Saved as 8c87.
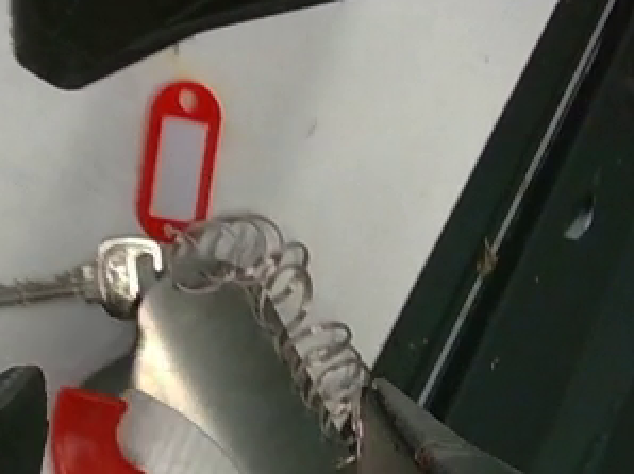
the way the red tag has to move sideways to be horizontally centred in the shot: right.
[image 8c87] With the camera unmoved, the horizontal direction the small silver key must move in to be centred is right.
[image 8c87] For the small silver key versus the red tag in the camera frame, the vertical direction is down.
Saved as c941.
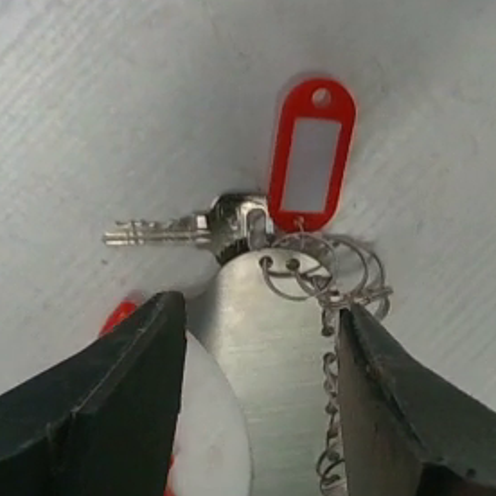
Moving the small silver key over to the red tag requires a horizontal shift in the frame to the right.
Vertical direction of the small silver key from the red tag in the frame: down
